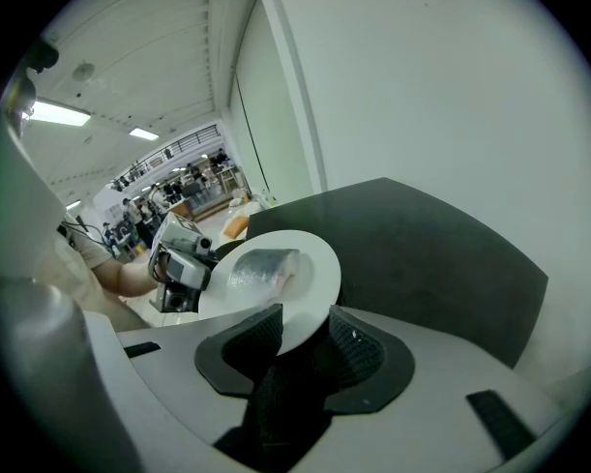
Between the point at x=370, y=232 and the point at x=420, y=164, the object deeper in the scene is the point at x=420, y=164.
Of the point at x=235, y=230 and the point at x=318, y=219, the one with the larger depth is the point at x=235, y=230.
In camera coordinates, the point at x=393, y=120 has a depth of 24.1 centimeters.
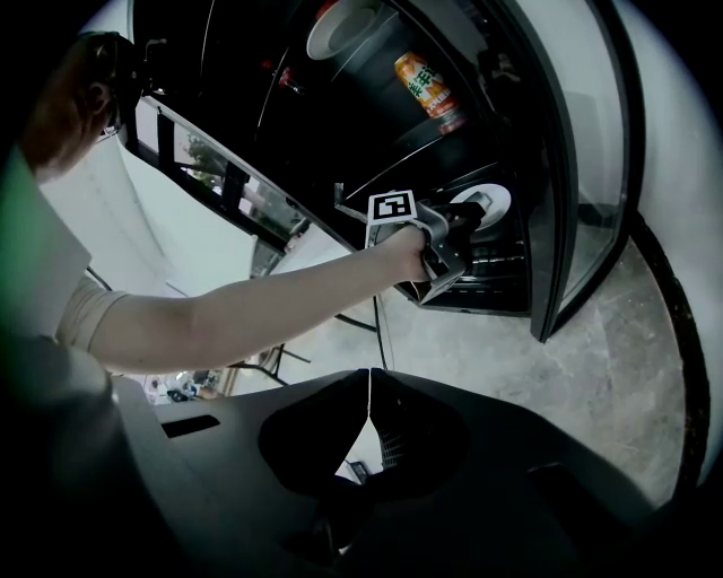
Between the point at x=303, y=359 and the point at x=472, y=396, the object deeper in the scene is the point at x=303, y=359.
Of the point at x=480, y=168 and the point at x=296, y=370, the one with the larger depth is the point at x=296, y=370.
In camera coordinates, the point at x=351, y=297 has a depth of 19.1 centimeters.
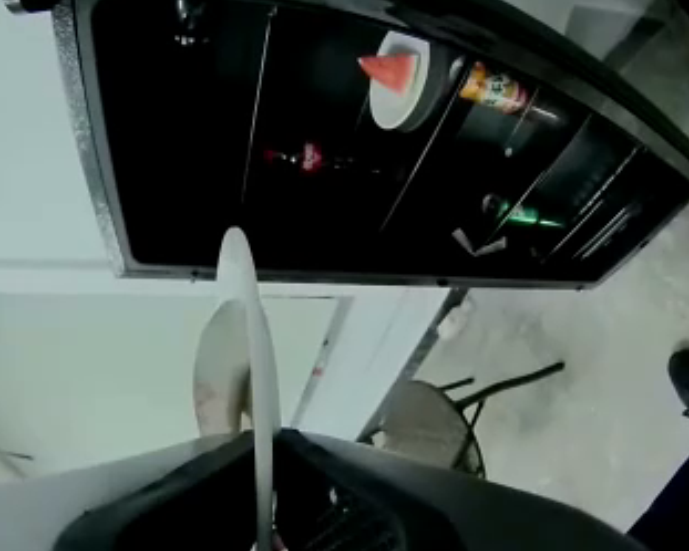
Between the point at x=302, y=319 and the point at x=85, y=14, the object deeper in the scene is the point at x=302, y=319.
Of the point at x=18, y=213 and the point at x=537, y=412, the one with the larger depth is the point at x=537, y=412.
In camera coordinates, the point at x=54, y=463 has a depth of 167.6 centimeters.
